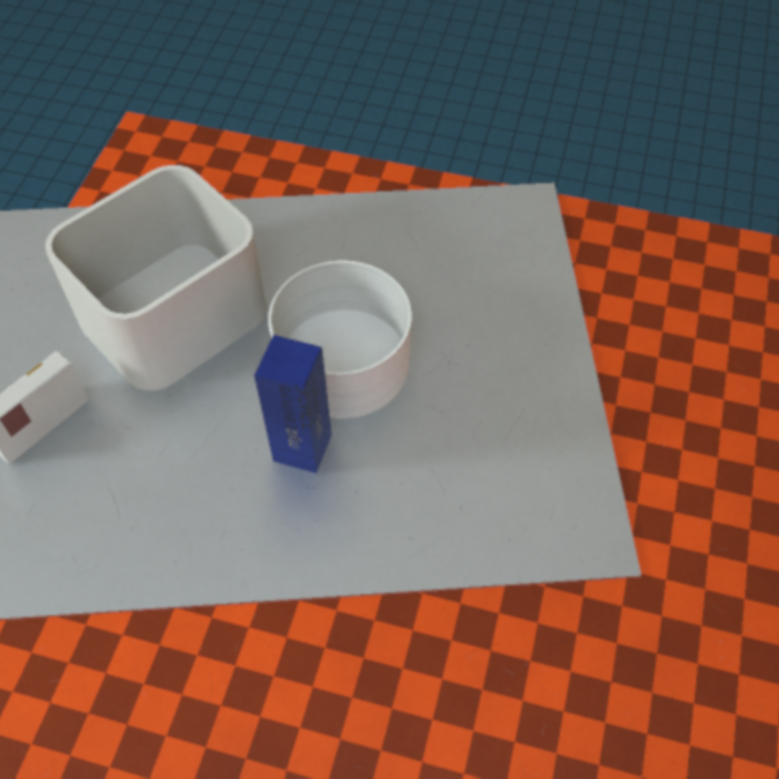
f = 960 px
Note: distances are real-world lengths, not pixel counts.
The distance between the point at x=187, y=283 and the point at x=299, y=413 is 11.0cm.
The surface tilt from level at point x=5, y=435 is 90°.
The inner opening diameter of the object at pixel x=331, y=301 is 8.3cm.
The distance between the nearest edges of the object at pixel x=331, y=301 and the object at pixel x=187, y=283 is 2.2cm.
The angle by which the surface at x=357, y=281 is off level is 89°.
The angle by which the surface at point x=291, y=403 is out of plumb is 0°.
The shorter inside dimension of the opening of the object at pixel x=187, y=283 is 8.5cm.
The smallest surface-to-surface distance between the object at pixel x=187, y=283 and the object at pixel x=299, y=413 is 7.4cm.
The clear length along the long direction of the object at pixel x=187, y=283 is 9.9cm.
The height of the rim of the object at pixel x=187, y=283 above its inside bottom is 7.2cm.
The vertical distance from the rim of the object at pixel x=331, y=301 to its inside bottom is 4.7cm.
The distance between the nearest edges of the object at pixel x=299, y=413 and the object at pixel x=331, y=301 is 1.1cm.
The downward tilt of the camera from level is 57°.
